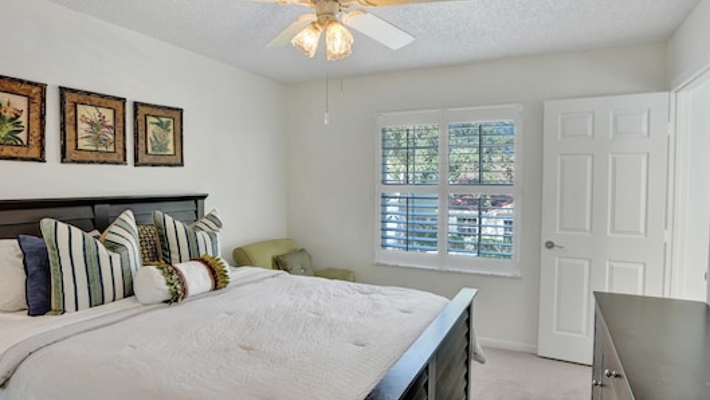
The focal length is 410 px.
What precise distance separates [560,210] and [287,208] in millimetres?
2716

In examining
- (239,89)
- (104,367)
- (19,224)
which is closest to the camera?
(104,367)

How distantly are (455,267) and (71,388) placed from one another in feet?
9.67

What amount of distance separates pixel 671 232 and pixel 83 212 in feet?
12.9

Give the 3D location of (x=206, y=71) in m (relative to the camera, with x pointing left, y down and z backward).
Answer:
(1.26, -1.09, -3.49)

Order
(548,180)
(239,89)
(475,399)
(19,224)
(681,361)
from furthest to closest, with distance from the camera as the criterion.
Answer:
(239,89) > (548,180) > (475,399) > (19,224) > (681,361)

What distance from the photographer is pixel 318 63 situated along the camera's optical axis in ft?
12.1

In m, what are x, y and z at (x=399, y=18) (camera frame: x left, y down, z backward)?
(-0.29, -1.17, -2.60)

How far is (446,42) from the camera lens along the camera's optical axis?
302cm

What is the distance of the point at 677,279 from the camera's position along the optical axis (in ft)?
9.40

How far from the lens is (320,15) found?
186 cm

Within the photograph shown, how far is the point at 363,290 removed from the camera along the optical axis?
2519 mm

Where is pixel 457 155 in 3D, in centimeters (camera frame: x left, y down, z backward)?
(-93, -41, -367)

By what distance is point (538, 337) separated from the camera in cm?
335

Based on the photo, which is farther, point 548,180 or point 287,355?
point 548,180

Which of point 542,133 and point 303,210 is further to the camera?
point 303,210

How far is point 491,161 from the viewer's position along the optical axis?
139 inches

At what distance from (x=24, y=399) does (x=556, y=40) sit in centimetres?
359

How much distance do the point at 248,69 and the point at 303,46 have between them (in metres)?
2.02

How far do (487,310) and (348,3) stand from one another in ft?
9.27

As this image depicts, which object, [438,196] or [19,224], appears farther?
[438,196]

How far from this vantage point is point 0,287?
6.75 feet

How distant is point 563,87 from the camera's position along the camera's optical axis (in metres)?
3.26
